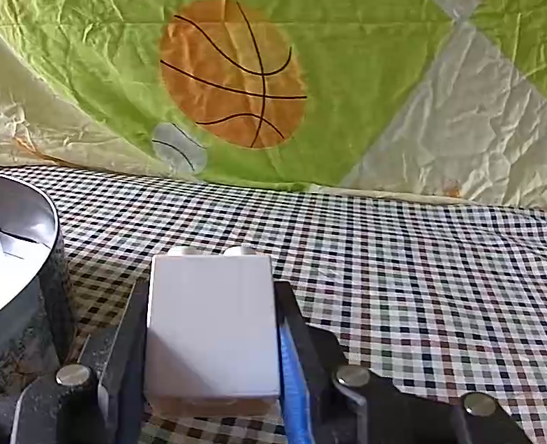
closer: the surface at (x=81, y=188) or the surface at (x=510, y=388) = the surface at (x=510, y=388)
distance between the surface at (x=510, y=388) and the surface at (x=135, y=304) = 10 inches
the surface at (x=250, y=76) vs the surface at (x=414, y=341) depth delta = 6 inches
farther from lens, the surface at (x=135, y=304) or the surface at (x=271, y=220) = the surface at (x=271, y=220)
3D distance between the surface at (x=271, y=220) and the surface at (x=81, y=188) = 9 inches
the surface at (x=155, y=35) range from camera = 16 inches
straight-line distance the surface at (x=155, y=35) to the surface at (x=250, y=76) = 4 inches
